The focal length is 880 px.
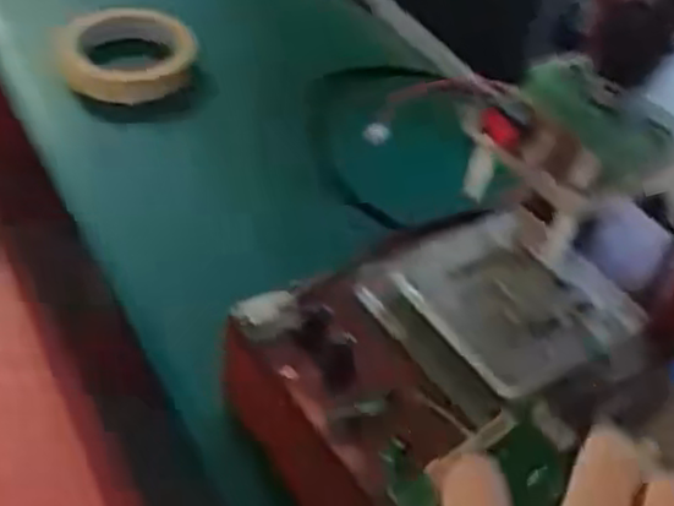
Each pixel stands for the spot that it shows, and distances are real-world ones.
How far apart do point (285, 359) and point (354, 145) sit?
11.94 inches

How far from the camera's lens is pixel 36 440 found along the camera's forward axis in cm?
67.2

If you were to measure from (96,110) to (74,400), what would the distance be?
0.231 m

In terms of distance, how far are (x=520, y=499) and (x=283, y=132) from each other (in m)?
0.451

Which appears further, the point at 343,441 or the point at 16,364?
the point at 16,364

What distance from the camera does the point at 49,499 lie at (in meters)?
0.636

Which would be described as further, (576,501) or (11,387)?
(11,387)

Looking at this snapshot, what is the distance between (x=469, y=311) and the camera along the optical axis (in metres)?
0.424

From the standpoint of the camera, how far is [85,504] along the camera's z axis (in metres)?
0.646

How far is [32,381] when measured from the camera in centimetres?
70.5

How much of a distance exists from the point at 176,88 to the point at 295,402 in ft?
1.057

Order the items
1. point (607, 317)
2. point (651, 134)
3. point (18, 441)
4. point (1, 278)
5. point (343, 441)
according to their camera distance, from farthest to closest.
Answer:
point (1, 278) > point (18, 441) > point (607, 317) > point (343, 441) > point (651, 134)

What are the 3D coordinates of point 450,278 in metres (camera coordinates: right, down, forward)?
(0.054, 0.012, 0.426)

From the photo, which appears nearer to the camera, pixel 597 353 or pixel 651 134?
pixel 651 134

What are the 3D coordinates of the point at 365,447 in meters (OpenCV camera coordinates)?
(0.012, 0.084, 0.382)

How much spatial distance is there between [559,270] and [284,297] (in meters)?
0.135

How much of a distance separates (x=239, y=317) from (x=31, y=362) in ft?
1.185

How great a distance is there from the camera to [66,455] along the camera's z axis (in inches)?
26.32

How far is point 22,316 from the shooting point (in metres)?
0.748

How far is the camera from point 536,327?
1.381ft

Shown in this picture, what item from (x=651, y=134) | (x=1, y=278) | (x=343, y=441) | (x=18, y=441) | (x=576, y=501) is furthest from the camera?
(x=1, y=278)

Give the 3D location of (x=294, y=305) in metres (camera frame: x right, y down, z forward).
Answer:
(-0.021, 0.026, 0.432)

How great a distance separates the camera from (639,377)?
0.411m
